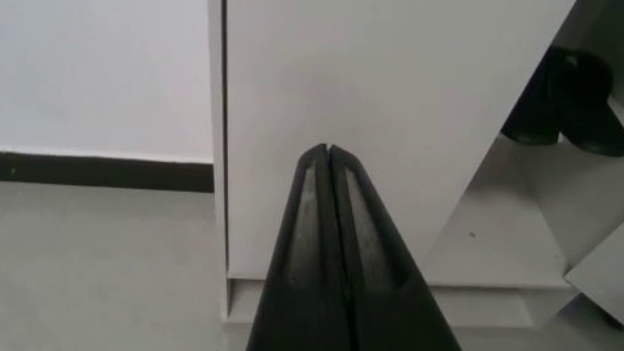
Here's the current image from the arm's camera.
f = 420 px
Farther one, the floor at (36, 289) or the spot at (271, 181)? floor at (36, 289)
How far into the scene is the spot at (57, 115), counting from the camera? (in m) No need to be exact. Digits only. 0.65
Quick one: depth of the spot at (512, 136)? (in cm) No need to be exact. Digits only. 45
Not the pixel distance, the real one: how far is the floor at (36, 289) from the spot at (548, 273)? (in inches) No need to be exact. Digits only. 29
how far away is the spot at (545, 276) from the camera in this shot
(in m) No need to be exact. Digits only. 0.59
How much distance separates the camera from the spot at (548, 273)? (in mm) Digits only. 588
